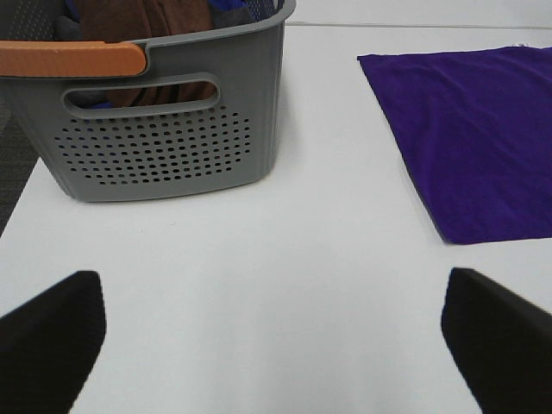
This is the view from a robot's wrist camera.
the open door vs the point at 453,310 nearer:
no open door in view
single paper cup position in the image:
not in this picture
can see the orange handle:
yes
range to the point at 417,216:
44 centimetres
